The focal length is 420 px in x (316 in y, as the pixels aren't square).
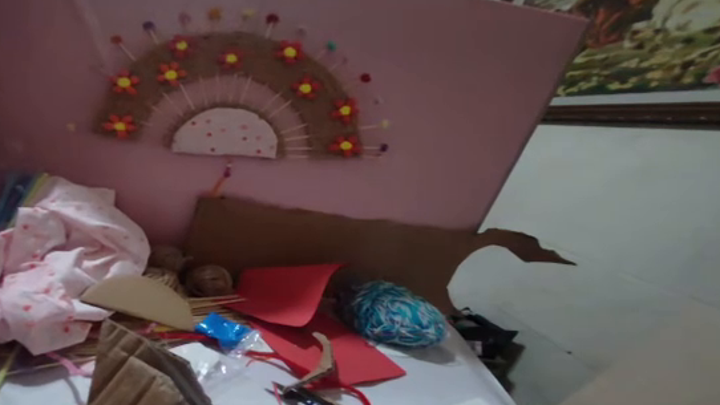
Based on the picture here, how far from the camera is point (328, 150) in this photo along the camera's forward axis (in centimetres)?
63.5

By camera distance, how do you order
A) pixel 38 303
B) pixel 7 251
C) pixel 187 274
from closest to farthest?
pixel 38 303, pixel 7 251, pixel 187 274

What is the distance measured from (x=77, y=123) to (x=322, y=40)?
358mm

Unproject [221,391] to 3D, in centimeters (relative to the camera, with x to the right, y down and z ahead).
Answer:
(-13.8, 26.0, 38.7)

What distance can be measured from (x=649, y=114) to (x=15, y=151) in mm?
1693

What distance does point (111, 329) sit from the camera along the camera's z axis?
0.214 metres

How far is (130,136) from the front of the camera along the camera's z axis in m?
0.534

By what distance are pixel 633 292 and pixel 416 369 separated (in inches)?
48.33

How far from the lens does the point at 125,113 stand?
51.6 cm

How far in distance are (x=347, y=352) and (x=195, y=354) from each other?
0.204 metres

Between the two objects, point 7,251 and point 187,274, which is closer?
point 7,251

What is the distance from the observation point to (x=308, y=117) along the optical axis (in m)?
0.607

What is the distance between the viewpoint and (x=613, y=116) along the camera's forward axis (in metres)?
1.637

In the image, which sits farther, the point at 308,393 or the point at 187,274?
the point at 187,274

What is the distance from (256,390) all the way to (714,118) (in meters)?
1.540

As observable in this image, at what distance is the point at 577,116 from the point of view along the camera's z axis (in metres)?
1.737

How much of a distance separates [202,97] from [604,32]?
1717 mm

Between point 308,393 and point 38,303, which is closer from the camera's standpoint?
point 38,303

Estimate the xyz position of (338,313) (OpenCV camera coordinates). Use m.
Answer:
(-0.034, 0.230, 0.648)

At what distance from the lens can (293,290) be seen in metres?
0.585

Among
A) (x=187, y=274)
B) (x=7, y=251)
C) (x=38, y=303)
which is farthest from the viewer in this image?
(x=187, y=274)

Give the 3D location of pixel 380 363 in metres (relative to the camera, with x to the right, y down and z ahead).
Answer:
(0.025, 0.273, 0.533)

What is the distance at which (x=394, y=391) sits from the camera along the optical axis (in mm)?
479
